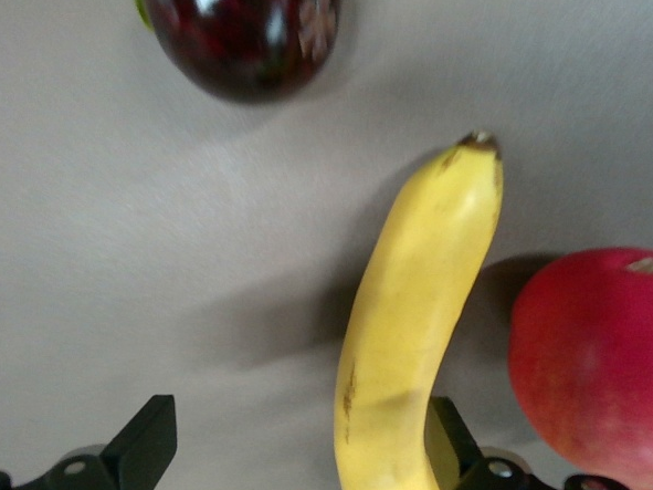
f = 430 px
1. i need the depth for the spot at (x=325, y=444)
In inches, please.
7.9 inches
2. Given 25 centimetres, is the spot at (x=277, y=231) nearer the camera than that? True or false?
True
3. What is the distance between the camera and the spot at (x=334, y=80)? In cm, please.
16.5 centimetres
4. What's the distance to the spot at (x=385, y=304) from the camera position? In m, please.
0.144 metres
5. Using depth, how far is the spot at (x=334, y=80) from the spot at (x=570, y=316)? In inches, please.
4.6 inches
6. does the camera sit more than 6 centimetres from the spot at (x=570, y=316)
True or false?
True
